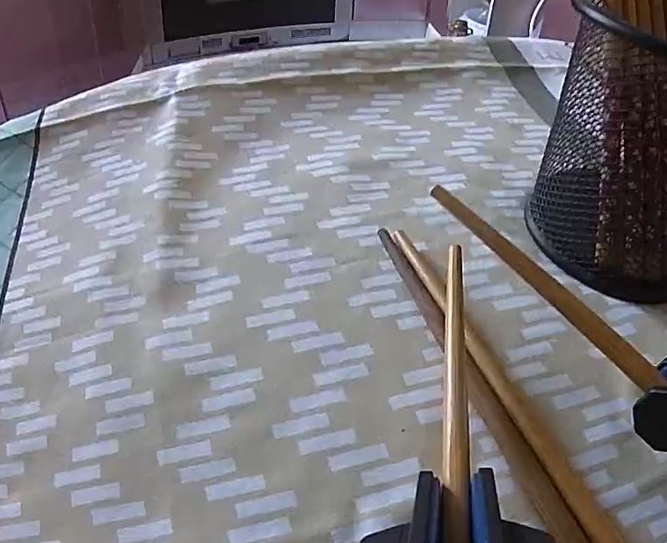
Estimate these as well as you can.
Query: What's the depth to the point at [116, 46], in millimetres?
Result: 1796
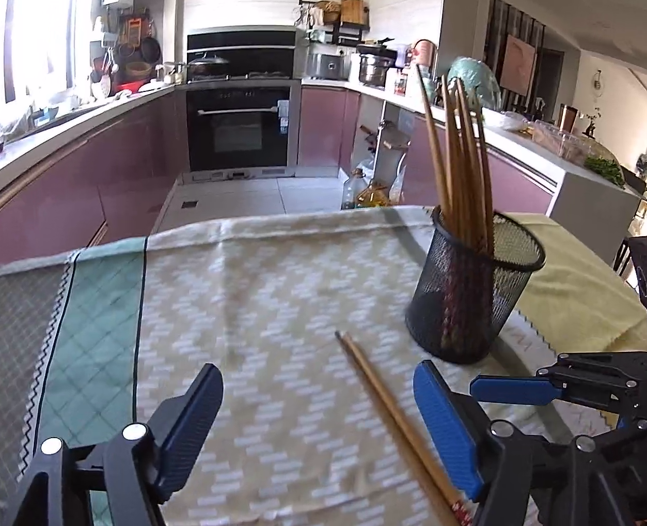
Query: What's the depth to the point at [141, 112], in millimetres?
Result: 1262
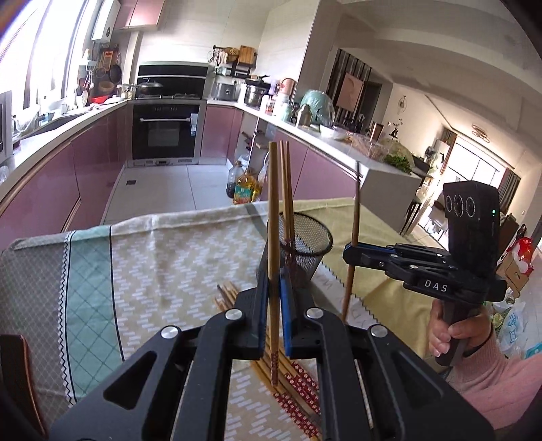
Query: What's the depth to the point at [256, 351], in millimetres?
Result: 66
